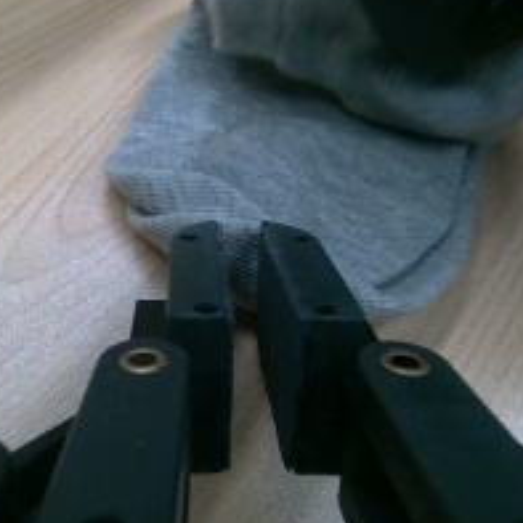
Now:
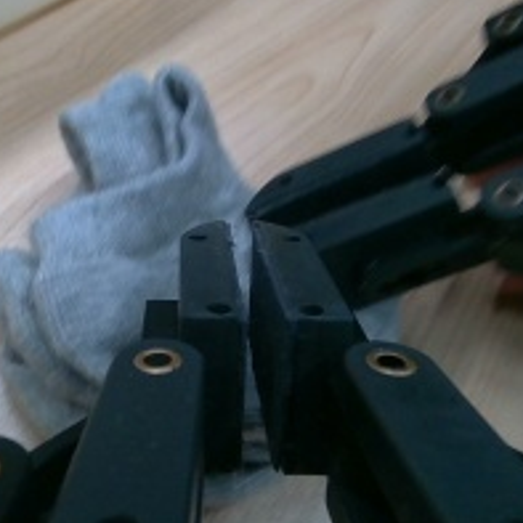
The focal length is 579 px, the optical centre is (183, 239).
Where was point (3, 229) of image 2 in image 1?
[115, 97]
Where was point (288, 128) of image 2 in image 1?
hidden
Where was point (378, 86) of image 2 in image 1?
out of view
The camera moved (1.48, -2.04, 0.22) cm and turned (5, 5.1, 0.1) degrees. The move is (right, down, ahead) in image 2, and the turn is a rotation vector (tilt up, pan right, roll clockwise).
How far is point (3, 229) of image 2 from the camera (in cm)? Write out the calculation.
In image 1: (115, 97)
Lens distortion: small
Without the rotation = (115, 97) rotated by (-5, -5.1, -0.1) degrees = (63, 148)
Parallax in y = 148 - 229 = -81 px
Pixels from centre = 148 - 239 = -91 px
Depth = (focal length * move down - pixels from centre * move ahead) / parallax = (579 * (-2.04) - (-91) * 0.22) / (-81) = (-1181.16 - (-20.02)) / (-81) = -1161.14 / (-81) = 14.3 cm
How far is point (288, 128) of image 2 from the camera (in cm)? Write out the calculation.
In image 1: hidden, so can't triangulate
Depth by eye ≈ 18.4 cm
